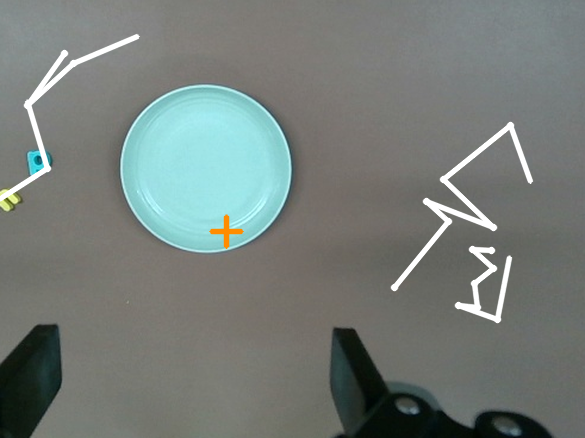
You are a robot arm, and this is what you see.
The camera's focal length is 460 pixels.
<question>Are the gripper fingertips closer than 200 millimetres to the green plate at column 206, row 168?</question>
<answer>no</answer>
